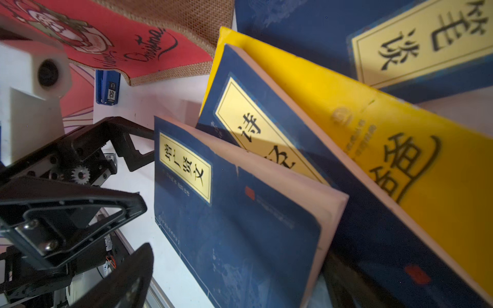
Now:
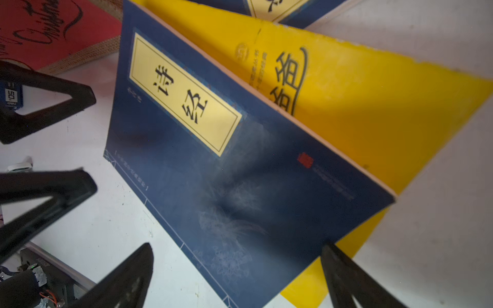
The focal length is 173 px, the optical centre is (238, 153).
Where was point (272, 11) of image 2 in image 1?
[387, 70]
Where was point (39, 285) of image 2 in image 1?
[106, 249]
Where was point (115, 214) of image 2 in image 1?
hidden
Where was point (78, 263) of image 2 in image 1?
[134, 243]
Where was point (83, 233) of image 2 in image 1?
[141, 221]
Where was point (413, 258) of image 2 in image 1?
out of view
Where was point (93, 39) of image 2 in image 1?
[180, 62]
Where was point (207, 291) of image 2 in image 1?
out of view
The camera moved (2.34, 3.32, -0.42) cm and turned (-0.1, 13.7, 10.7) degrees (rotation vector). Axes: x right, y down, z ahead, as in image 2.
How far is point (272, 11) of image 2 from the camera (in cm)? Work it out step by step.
Same point in image 1: (387, 70)
Lens distortion: small, but non-square pixels can throw off triangulation
Estimated depth ~ 10.8 cm
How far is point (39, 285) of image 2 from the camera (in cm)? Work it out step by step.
Same point in image 1: (106, 249)
Lens distortion: small, but non-square pixels can throw off triangulation
Estimated depth ~ 31.4 cm
